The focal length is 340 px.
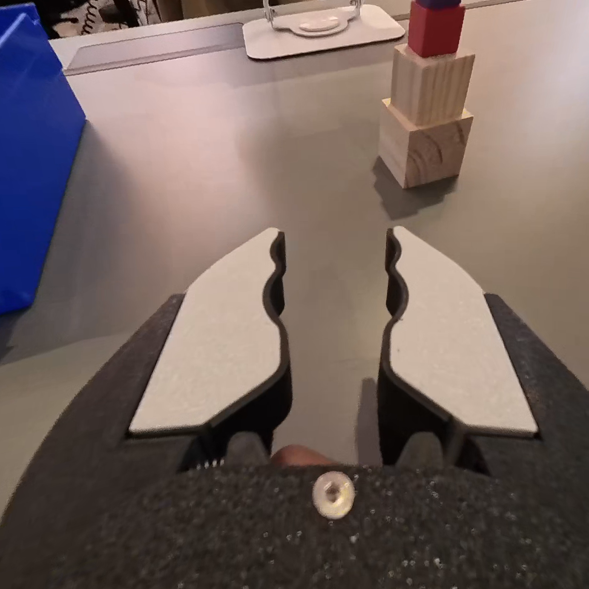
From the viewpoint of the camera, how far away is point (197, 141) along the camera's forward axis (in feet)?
1.109

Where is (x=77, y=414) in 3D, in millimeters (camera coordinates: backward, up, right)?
(-72, -21, -39)

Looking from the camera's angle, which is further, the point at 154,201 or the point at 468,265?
the point at 154,201

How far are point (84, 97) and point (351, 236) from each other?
1.337 ft

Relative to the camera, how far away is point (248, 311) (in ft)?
0.293

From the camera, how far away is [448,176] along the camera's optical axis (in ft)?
0.833

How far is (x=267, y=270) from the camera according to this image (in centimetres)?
10.3

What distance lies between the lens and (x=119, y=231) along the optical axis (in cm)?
27.8

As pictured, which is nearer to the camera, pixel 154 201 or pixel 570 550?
pixel 570 550

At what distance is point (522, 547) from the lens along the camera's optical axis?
45 mm

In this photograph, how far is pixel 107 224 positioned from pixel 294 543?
0.291 m

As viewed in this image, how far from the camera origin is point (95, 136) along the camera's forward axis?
1.219ft

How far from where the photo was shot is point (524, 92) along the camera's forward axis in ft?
1.010

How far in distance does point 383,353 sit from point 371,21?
0.586 metres

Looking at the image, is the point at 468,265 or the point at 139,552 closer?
the point at 139,552

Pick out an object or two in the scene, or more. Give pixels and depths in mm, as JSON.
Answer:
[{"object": "red cube", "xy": [434, 29], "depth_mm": 179}, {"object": "white stand", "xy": [324, 29], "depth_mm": 449}, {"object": "grey table", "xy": [195, 157], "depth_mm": 322}, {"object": "smaller plain wooden cube", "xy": [432, 86], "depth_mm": 196}, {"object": "big plain wooden cube", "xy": [423, 150], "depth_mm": 228}]

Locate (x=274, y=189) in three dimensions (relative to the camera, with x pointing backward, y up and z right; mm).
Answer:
(-278, 89, -15)

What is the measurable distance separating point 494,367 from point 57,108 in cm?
41.1
